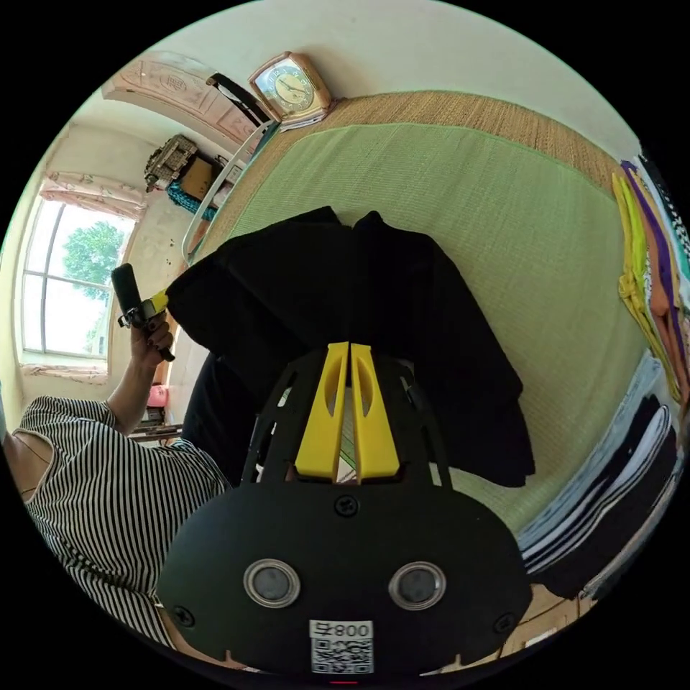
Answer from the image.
The distance between the camera and the spot at (x=296, y=190) comes out to 43.0 cm.
Seen from the camera, the spot at (x=407, y=218) lies at a depth of 28.9 cm.
The spot at (x=405, y=232) and the spot at (x=491, y=379) differ in depth, and the closer of them is the spot at (x=491, y=379).
The photo places the spot at (x=196, y=490) at a depth of 26.0 cm.
